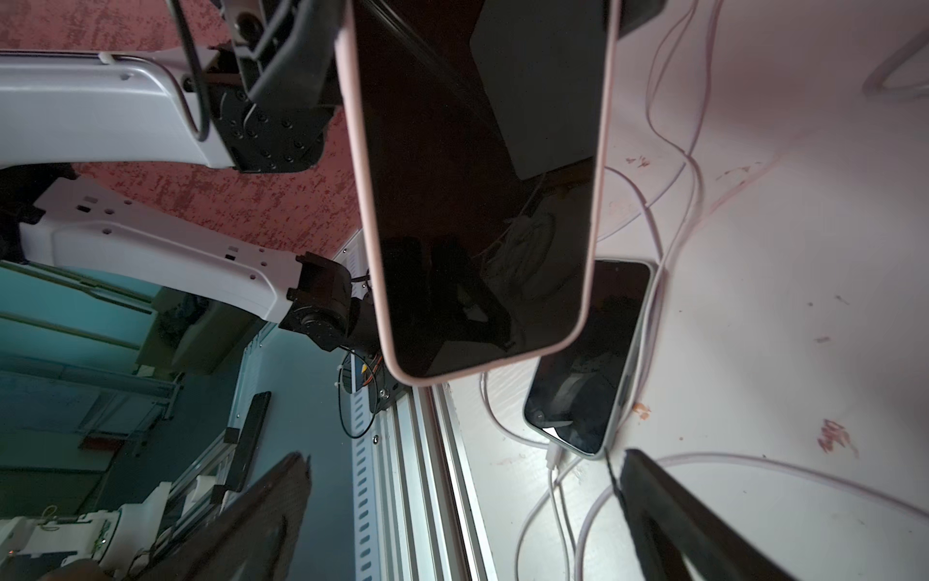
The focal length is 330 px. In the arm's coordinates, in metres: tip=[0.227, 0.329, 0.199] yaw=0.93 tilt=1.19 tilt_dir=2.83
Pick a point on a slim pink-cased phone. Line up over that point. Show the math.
Slim pink-cased phone: at (346, 49)
Spot straight below the gripper: (640, 504)
Gap right in the image ~ 0.027 m, after correcting for the viewing angle (in raw pixels, the point is left of the landing spot)
Gap up in the image ~ 0.070 m
Image right, in the arm's axes = (cos(yaw), sin(yaw)) = (cos(0.93), sin(0.93)) = (0.598, 0.802)
Image up, in the arm's axes = (-sin(yaw), cos(yaw)) = (-0.802, 0.598)
Move = gap right * image right + gap up * image up = 0.027 * (0.598, 0.802) + 0.070 * (-0.802, 0.598) = (-0.040, 0.064) m
Goal = tip + move = (0.227, 0.329) + (-0.040, 0.064) = (0.187, 0.393) m
Length of the move = sqrt((-0.040)**2 + 0.064**2) = 0.075 m
Lined up before moving (within 0.02 m)? 0.075 >= 0.02, so no
